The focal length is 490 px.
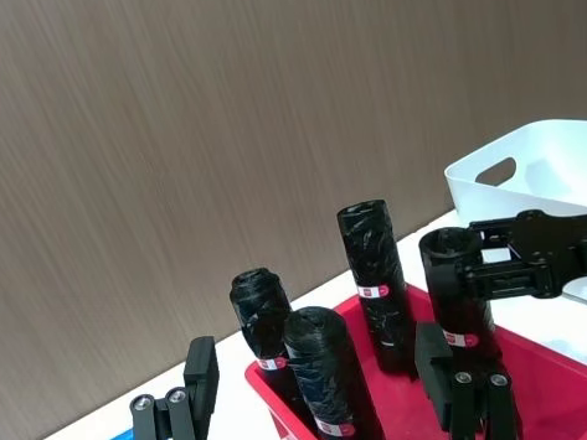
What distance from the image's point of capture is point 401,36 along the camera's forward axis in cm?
62.3

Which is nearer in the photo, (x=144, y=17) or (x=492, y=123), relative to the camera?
(x=144, y=17)

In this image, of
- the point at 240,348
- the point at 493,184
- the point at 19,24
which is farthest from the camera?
the point at 493,184

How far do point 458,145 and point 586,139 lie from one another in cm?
16.5

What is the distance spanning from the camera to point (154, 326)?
555 mm

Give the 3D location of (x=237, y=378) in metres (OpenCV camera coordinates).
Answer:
(-0.060, 0.169, 0.535)

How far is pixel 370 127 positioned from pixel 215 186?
0.220 m

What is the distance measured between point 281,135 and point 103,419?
36.6 centimetres

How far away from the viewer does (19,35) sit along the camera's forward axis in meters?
0.449

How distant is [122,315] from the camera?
21.11 inches

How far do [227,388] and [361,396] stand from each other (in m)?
0.249

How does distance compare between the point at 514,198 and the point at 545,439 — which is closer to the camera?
the point at 545,439

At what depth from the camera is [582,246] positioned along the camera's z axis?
29.3cm

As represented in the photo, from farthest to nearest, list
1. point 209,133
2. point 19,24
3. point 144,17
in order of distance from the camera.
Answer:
1. point 209,133
2. point 144,17
3. point 19,24

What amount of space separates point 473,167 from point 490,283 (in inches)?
13.05

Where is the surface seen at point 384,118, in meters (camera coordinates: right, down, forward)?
(0.120, -0.135, 0.639)

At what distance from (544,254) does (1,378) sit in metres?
0.502

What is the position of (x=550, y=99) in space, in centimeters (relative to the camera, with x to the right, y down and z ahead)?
(41.8, -19.6, 77.6)

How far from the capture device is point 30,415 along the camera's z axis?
1.682ft

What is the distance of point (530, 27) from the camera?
0.722 meters

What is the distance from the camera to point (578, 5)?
76.0cm

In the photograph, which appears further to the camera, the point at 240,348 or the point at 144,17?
the point at 240,348

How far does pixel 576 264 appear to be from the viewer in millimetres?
297
